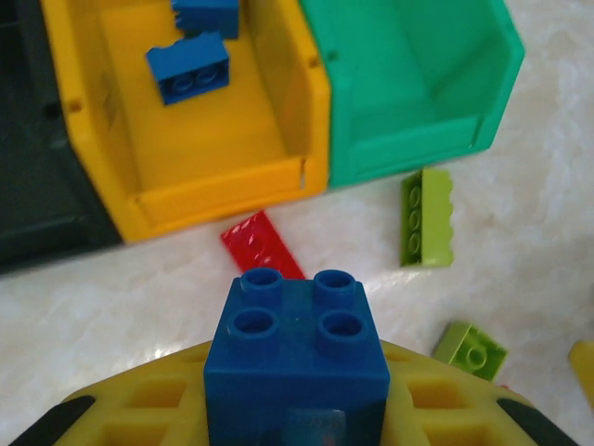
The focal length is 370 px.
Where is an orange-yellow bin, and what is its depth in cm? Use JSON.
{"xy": [224, 186], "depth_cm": 20.4}
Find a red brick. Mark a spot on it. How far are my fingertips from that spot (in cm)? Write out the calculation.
Where the fingertips would meet: pixel (294, 359), depth ≈ 9.4 cm
Red brick: pixel (262, 243), depth ≈ 22.0 cm
Forward = object depth - fingertip depth = 22.0 - 9.4 = 12.6 cm
Right of the fingertips ≈ -1.8 cm
Down from the fingertips ≈ -2.4 cm
Total distance = sqrt(forward^2 + right^2 + down^2) = sqrt(12.6^2 + (-1.8)^2 + (-2.4)^2) = 13.0 cm
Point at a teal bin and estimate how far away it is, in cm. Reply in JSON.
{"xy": [408, 139], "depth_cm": 22.9}
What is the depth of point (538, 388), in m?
0.26
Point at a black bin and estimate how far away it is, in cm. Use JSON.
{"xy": [37, 186], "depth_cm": 22.4}
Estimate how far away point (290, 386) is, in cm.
5.8
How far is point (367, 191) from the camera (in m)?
0.26
